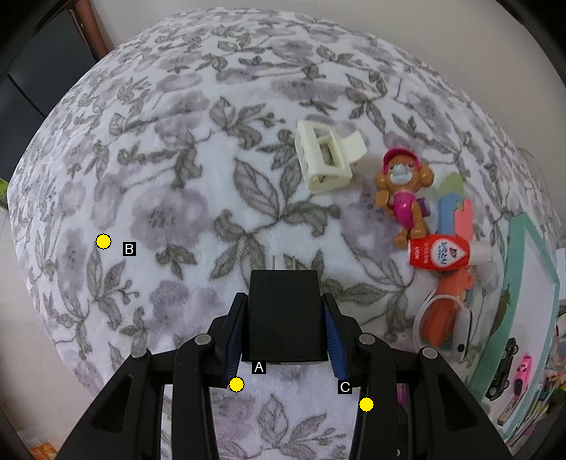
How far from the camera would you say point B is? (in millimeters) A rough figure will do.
149 millimeters

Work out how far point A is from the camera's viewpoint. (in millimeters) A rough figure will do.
130 millimeters

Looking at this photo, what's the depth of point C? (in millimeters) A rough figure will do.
45 millimeters

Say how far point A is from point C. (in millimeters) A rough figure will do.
117 millimeters

